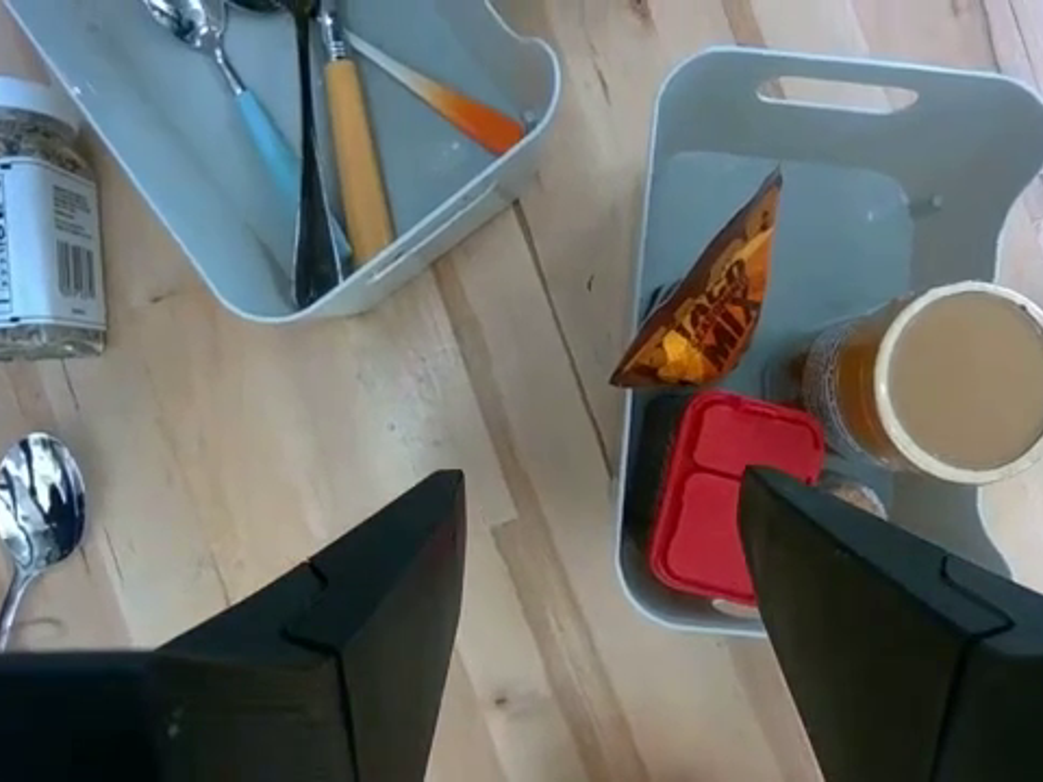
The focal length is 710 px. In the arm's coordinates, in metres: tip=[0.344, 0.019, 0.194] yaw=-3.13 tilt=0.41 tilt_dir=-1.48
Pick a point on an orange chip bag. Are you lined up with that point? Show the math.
Orange chip bag: pixel (692, 339)
Going straight down, the gripper lands at: (588, 450)
Error right in the image ≈ 0.035 m
Error up in the image ≈ 0.042 m
Image right, in the arm's axes = (cos(yaw), sin(yaw)) = (cos(-3.13), sin(-3.13)) = (-1.000, -0.012)
Image up, in the arm's axes = (-sin(yaw), cos(yaw)) = (0.012, -1.000)
Move = error right · image right + error up · image up = 0.035 · (-1.000, -0.012) + 0.042 · (0.012, -1.000) = (-0.034, -0.042) m
Target = tip + move = (0.344, 0.019) + (-0.034, -0.042) = (0.310, -0.023) m
Distance to move = √((-0.034)² + (-0.042)²) = 0.054 m
Lined up (within 0.02 m)? 0.054 ≥ 0.02, so no
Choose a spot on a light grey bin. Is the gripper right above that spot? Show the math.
Light grey bin: pixel (909, 177)
Going straight down, the gripper lands at: (588, 450)
Error right in the image ≈ 0.137 m
Error up in the image ≈ 0.118 m
Image right, in the arm's axes = (cos(yaw), sin(yaw)) = (cos(-3.13), sin(-3.13)) = (-1.000, -0.012)
Image up, in the arm's axes = (-sin(yaw), cos(yaw)) = (0.012, -1.000)
Move = error right · image right + error up · image up = 0.137 · (-1.000, -0.012) + 0.118 · (0.012, -1.000) = (-0.136, -0.120) m
Target = tip + move = (0.344, 0.019) + (-0.136, -0.120) = (0.208, -0.101) m
Distance to move = √((-0.136)² + (-0.120)²) = 0.181 m
Lined up (within 0.02 m)? 0.181 ≥ 0.02, so no
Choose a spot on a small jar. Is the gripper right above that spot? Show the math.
Small jar: pixel (16, 203)
Going straight down, the gripper lands at: (588, 450)
Error right in the image ≈ -0.219 m
Error up in the image ≈ 0.095 m
Image right, in the arm's axes = (cos(yaw), sin(yaw)) = (cos(-3.13), sin(-3.13)) = (-1.000, -0.012)
Image up, in the arm's axes = (-sin(yaw), cos(yaw)) = (0.012, -1.000)
Move = error right · image right + error up · image up = -0.219 · (-1.000, -0.012) + 0.095 · (0.012, -1.000) = (0.220, -0.092) m
Target = tip + move = (0.344, 0.019) + (0.220, -0.092) = (0.564, -0.073) m
Distance to move = √(0.220² + (-0.092)²) = 0.238 m
Lined up (within 0.02 m)? 0.238 ≥ 0.02, so no
